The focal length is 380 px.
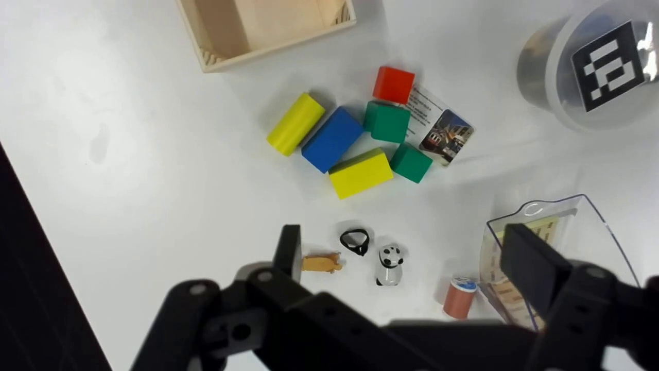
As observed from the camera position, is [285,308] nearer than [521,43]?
Yes

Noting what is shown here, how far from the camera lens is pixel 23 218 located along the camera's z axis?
3.607 ft

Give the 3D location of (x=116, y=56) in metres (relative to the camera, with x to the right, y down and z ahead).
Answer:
(-0.201, -0.123, 0.352)

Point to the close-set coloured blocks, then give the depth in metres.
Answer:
(342, 131), 0.359 metres

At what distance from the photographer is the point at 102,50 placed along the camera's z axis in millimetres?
349

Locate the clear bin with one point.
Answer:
(592,232)

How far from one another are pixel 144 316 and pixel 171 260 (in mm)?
79

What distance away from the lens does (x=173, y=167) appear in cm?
38.7

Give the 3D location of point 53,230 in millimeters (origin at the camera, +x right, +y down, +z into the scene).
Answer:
(-289, 44, 392)

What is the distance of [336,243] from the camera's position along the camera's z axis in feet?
1.410

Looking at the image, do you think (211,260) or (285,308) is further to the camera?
(211,260)

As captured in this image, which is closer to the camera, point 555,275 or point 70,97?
point 555,275

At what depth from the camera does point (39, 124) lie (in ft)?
1.186

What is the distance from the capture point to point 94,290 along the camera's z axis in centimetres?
41.8

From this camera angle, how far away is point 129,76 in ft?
1.176

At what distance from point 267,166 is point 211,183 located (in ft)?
0.204

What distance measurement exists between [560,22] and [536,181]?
0.168 meters

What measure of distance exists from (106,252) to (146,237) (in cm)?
4.7

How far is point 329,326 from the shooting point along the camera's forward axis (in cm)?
8.5
